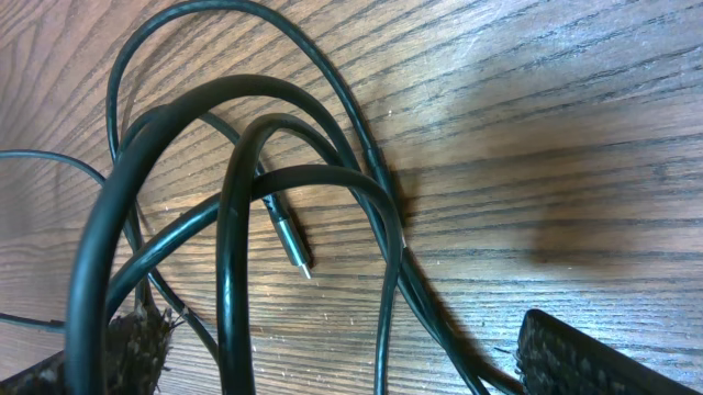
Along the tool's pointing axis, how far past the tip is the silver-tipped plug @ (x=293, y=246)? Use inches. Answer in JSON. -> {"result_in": 2.2}
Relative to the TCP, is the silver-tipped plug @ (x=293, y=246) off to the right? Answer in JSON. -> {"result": false}
